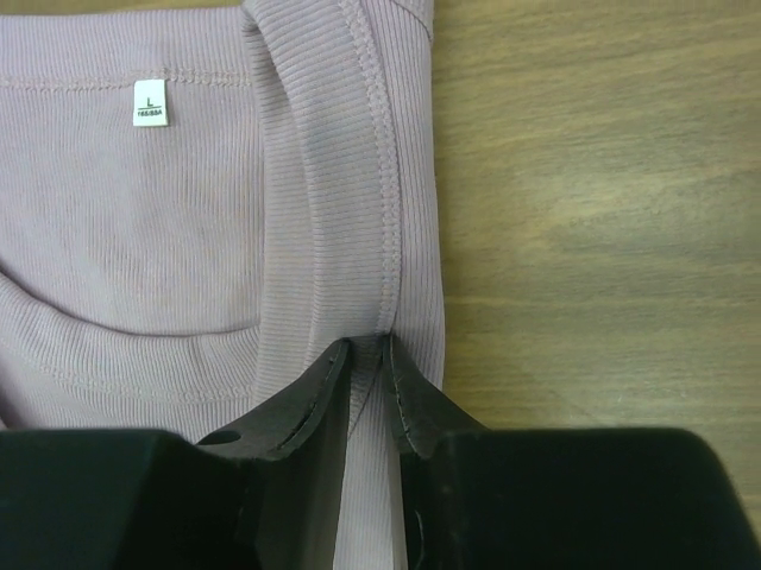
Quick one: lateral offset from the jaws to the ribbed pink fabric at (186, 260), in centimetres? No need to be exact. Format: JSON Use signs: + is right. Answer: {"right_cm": -6}
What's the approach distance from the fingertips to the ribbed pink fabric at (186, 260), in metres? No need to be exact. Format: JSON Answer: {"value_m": 0.03}
